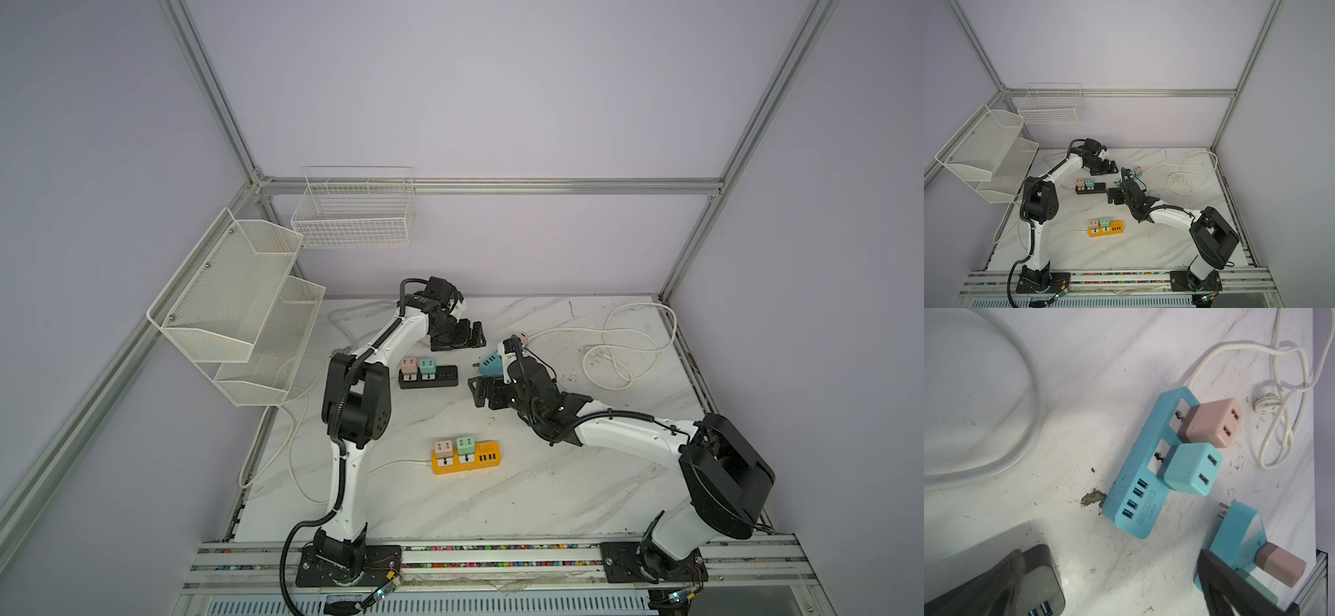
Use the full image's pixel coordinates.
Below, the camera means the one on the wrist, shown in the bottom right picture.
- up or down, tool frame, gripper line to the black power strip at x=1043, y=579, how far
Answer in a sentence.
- You need 0.056 metres down.
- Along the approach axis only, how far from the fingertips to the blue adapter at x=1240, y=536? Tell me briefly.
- 0.106 metres forward.
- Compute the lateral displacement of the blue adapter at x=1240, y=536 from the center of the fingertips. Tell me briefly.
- Looks like 0.175 metres to the right.
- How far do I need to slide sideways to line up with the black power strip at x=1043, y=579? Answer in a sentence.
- That's 0.056 metres to the left.
